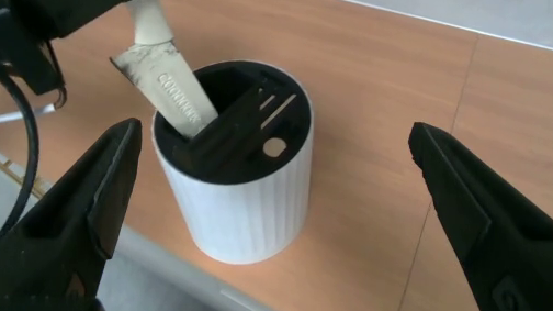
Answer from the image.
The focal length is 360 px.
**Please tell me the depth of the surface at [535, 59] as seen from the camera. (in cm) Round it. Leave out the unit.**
60

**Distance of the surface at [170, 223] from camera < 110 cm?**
Yes.

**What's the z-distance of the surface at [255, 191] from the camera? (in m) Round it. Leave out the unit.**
0.31

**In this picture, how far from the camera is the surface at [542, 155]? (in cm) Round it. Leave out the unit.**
51

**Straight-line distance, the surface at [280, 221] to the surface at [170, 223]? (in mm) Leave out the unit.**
163

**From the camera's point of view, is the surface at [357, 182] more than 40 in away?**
No.

